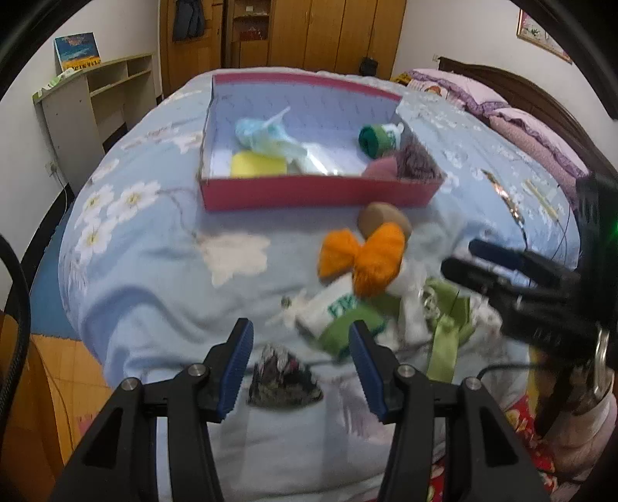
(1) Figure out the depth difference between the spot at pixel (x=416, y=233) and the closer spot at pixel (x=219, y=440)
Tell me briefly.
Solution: Close to 0.130 m.
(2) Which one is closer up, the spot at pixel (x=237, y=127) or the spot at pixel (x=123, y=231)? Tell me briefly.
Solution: Going with the spot at pixel (x=123, y=231).
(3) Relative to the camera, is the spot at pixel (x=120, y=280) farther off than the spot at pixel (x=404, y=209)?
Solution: No
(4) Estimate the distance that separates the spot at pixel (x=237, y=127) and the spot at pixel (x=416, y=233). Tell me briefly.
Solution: Looks like 0.248 m.
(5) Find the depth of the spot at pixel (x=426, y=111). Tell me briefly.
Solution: Depth: 0.750 m.
